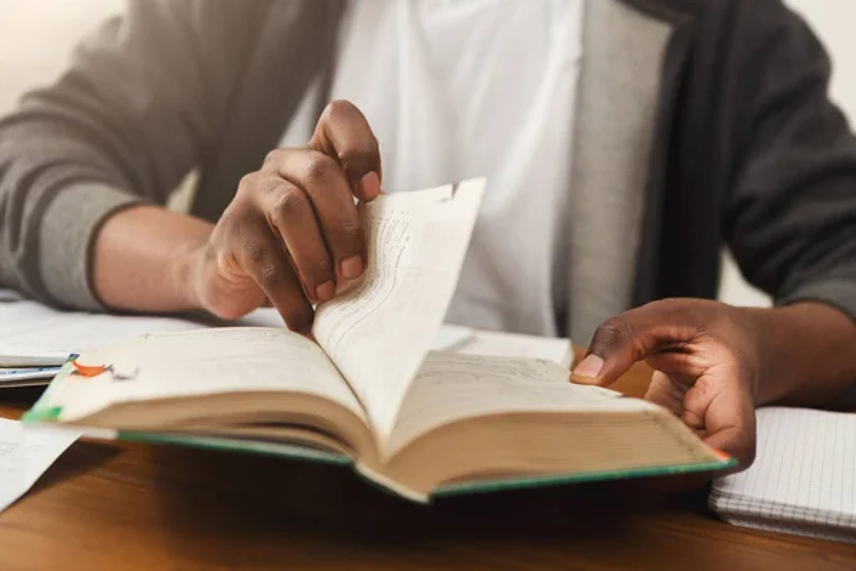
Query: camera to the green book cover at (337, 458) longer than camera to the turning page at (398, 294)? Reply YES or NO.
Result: NO
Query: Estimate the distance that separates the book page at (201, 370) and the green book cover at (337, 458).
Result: Around 7.0 cm, point to point.
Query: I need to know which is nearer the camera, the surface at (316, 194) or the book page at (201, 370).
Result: That's the book page at (201, 370).
